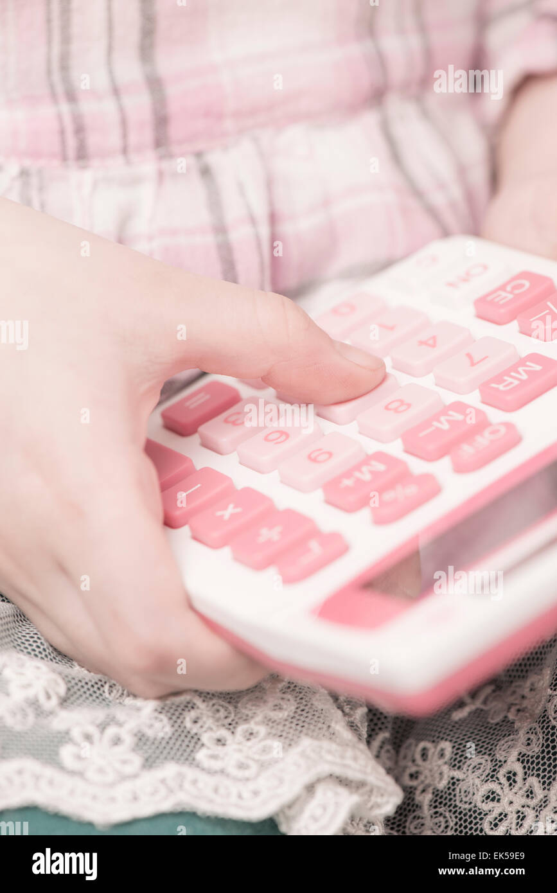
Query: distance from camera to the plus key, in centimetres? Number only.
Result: 24.1
